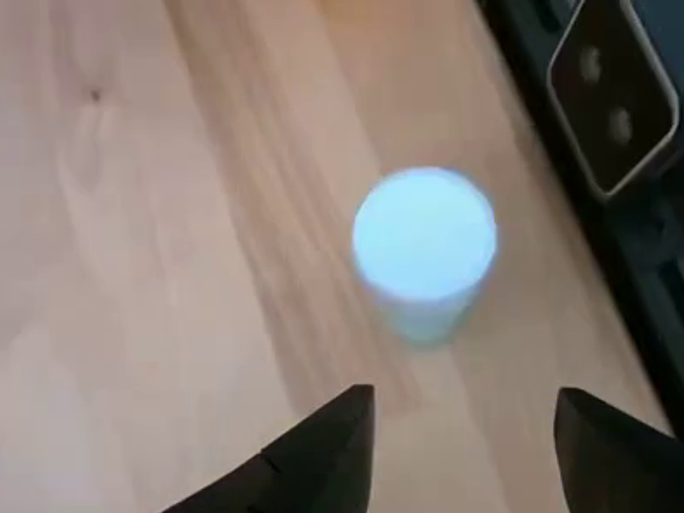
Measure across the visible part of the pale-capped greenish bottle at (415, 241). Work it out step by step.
Real size ≈ 2.7 cm
Opposite edges: (364, 200), (476, 291)
Size in pixels = √((476 - 364)² + (291 - 200)²) = 144 px
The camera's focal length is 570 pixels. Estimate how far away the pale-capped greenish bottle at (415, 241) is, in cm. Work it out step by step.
Depth = focal length · real size / size in pixels = 570 · 2.7 / 144 = 10.7 cm
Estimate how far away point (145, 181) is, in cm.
17.2
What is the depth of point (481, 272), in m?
0.102
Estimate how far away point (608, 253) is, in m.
0.165
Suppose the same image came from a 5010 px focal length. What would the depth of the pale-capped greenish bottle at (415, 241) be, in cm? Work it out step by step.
Depth = focal length · real size / size in pixels = 5010 · 2.7 / 144 = 93.9 cm
